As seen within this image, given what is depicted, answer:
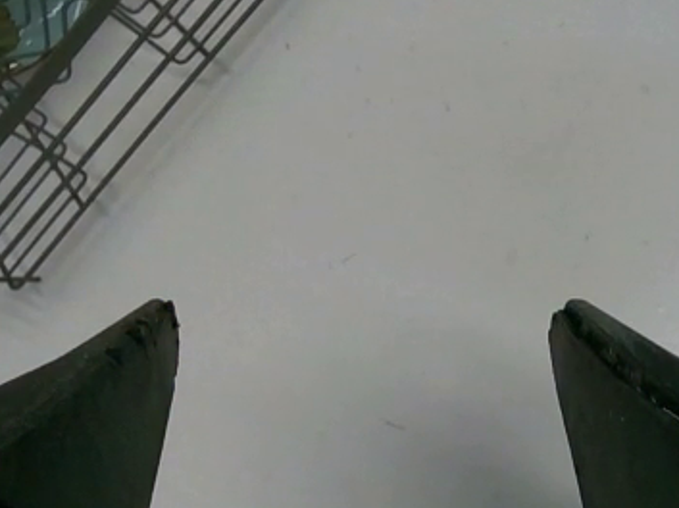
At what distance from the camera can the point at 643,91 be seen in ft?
1.016

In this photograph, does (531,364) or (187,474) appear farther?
(187,474)

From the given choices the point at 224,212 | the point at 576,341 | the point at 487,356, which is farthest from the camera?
the point at 224,212

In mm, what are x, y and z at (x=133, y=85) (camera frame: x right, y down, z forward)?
(-124, -102, 454)

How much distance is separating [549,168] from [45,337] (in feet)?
0.972

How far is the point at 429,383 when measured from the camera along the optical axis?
326 millimetres

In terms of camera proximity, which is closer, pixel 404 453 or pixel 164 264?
pixel 404 453

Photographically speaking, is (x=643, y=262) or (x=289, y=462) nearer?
(x=643, y=262)

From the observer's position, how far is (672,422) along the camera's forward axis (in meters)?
0.089

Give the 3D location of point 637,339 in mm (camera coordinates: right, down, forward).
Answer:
(47, 13, 118)

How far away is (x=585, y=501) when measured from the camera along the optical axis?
0.130 metres

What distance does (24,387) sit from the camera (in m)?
0.102

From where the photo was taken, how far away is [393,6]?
1.251 feet

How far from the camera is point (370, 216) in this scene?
35.9cm

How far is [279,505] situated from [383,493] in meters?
0.051

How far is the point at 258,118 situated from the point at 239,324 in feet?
0.362

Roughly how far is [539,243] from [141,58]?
273 millimetres

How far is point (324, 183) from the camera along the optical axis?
375 mm

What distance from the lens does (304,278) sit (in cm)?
36.8

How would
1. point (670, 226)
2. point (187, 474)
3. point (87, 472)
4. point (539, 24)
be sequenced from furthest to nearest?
1. point (187, 474)
2. point (539, 24)
3. point (670, 226)
4. point (87, 472)

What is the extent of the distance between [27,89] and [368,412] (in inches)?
8.01

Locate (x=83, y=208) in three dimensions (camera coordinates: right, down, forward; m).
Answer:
(-0.146, -0.026, 0.438)

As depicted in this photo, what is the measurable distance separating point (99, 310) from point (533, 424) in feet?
0.808
